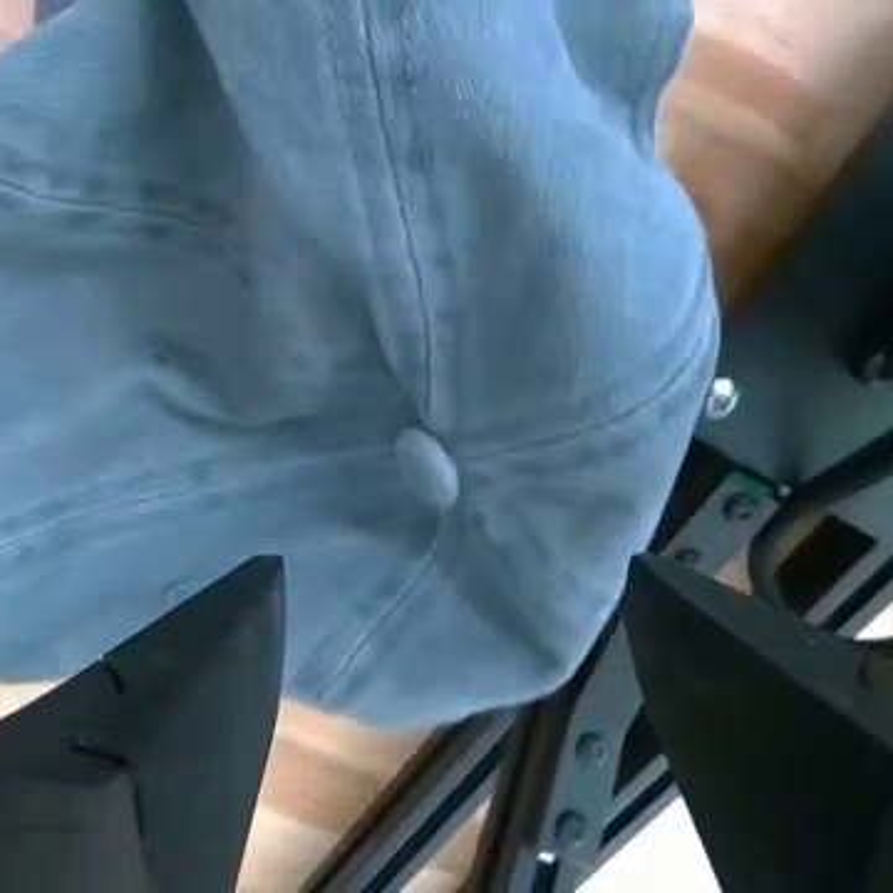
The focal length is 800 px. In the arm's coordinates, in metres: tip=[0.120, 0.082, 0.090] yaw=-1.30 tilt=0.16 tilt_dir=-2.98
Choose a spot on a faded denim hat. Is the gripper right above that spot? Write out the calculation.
Faded denim hat: pixel (246, 296)
Spot straight below the gripper: (454, 432)
Offset right in the image ≈ -0.039 m
Offset up in the image ≈ 0.019 m
Image right, in the arm's axes = (cos(yaw), sin(yaw)) = (cos(-1.30), sin(-1.30)) = (0.267, -0.964)
Image up, in the arm's axes = (-sin(yaw), cos(yaw)) = (0.964, 0.267)
Move = offset right × image right + offset up × image up = -0.039 × (0.267, -0.964) + 0.019 × (0.964, 0.267) = (0.008, 0.043) m
Goal = tip + move = (0.120, 0.082) + (0.008, 0.043) = (0.128, 0.125) m
Length of the move = √(0.008² + 0.043²) = 0.044 m
Lined up (within 0.02 m)? 0.044 ≥ 0.02, so no
